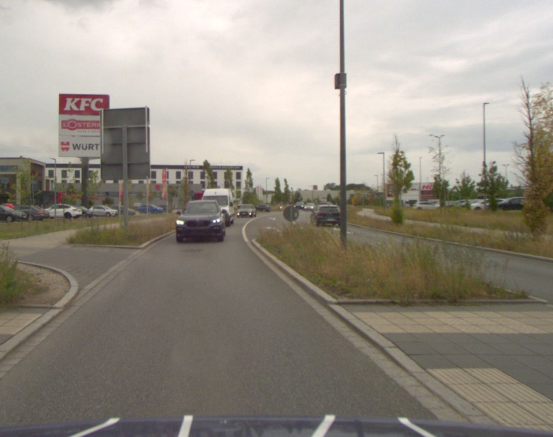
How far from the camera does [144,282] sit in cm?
852

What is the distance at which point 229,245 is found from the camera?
15361 millimetres

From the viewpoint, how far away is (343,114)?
9919mm

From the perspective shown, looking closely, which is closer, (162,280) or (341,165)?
(162,280)

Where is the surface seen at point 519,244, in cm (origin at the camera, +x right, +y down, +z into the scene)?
(727, 78, 1509)

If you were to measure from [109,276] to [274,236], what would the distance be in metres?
6.64

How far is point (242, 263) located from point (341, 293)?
4.38m

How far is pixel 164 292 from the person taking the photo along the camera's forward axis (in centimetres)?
753

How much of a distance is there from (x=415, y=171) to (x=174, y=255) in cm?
1752

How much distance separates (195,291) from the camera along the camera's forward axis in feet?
25.2

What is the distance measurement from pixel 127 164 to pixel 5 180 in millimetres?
58246

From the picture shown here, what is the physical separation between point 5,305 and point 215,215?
38.8 feet

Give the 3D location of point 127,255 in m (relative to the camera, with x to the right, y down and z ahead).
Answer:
(-4.79, 1.19, 12.61)

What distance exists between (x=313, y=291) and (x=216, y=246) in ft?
27.5

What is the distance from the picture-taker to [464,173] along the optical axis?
49.2 meters

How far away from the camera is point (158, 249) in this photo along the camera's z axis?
47.8 feet

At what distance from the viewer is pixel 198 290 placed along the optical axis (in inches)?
307

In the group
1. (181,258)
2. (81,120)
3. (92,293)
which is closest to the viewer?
(92,293)

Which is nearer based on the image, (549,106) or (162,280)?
(162,280)

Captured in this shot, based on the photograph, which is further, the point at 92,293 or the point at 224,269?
the point at 224,269

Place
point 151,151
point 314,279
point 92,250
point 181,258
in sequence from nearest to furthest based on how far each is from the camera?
point 314,279, point 181,258, point 92,250, point 151,151

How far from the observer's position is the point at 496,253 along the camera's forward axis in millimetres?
14820

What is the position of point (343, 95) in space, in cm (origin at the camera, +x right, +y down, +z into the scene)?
(136, -274, 982)
